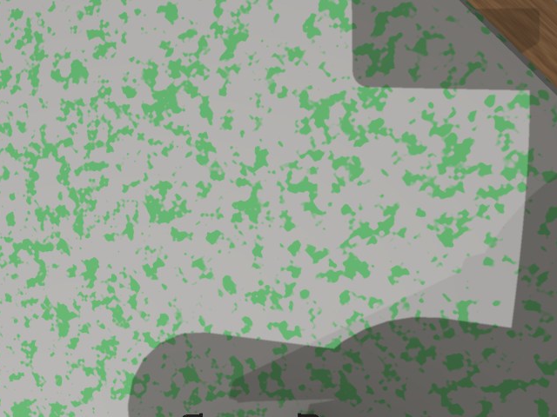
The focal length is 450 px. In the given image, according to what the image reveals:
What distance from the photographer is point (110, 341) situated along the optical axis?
13.5 cm

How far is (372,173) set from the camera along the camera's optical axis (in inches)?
4.67

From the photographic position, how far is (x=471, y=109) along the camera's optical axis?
11.4cm

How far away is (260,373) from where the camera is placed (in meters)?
0.13

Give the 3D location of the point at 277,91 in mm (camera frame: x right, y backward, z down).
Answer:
(-1, -122, -32)

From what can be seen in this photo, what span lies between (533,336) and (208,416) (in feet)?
0.29

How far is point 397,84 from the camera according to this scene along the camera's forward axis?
0.12 m

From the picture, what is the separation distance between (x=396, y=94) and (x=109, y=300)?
0.332ft

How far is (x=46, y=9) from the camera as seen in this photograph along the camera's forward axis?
13.3cm

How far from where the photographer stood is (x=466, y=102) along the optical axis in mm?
114

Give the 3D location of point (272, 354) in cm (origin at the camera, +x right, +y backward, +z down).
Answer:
(-0.2, -12.6, 4.1)

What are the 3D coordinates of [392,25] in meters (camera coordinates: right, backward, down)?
(0.028, -0.116, -0.046)

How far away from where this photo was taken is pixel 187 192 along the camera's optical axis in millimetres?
128

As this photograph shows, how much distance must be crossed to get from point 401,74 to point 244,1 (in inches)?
1.83

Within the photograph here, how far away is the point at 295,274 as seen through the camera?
0.405 ft
